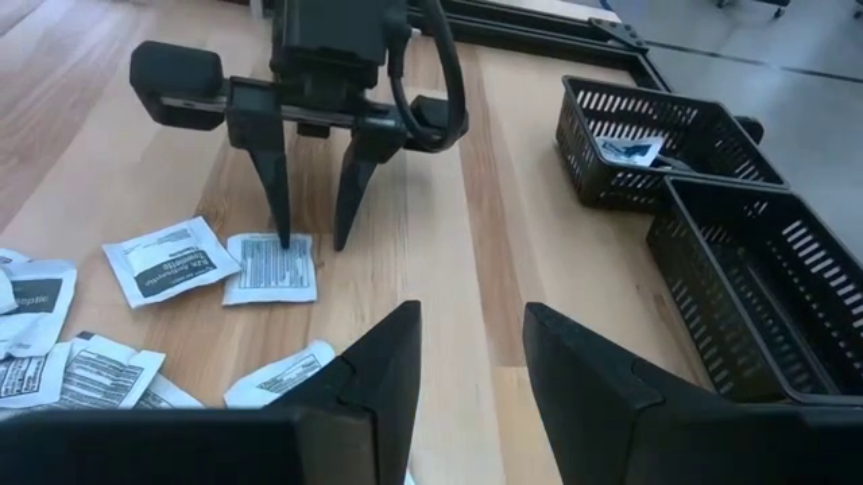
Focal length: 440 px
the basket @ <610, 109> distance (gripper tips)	33.5 cm
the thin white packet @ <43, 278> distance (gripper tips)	22.8 cm
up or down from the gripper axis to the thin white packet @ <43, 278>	down
